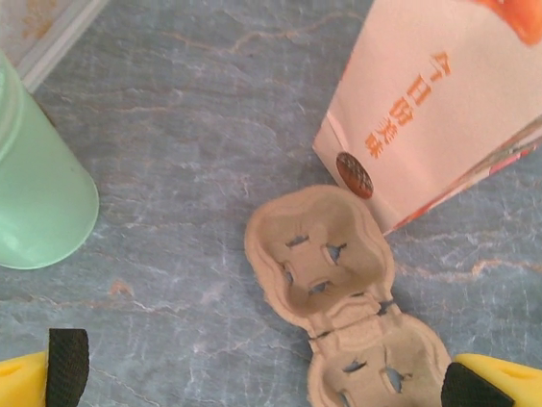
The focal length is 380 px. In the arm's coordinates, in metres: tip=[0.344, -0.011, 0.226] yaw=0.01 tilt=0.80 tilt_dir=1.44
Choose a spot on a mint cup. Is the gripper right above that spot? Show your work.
Mint cup: at (24, 199)
Spot straight below the gripper: (223, 366)
Error right in the image: about -0.127 m
Error up in the image: about 0.096 m
Image right, in the arm's axes = (cos(yaw), sin(yaw)) = (cos(0.01), sin(0.01)) = (1.000, 0.010)
Image up, in the arm's axes = (-sin(yaw), cos(yaw)) = (-0.010, 1.000)
Move = error right * image right + error up * image up = -0.127 * (1.000, 0.010) + 0.096 * (-0.010, 1.000) = (-0.128, 0.095) m
New position = tip + move = (0.344, -0.011) + (-0.128, 0.095) = (0.216, 0.084) m
Distance to move = sqrt((-0.128)^2 + 0.095^2) = 0.159 m
Lined up (within 0.02 m)? 0.159 >= 0.02, so no
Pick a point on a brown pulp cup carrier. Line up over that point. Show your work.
Brown pulp cup carrier: at (317, 249)
Spot straight below the gripper: (223, 366)
Error right in the image: about 0.080 m
Error up in the image: about 0.097 m
Image right, in the arm's axes = (cos(yaw), sin(yaw)) = (cos(0.01), sin(0.01)) = (1.000, 0.010)
Image up, in the arm's axes = (-sin(yaw), cos(yaw)) = (-0.010, 1.000)
Move = error right * image right + error up * image up = 0.080 * (1.000, 0.010) + 0.097 * (-0.010, 1.000) = (0.079, 0.098) m
New position = tip + move = (0.344, -0.011) + (0.079, 0.098) = (0.423, 0.087) m
Distance to move = sqrt(0.079^2 + 0.098^2) = 0.126 m
Already lined up (within 0.02 m)? 0.126 >= 0.02, so no
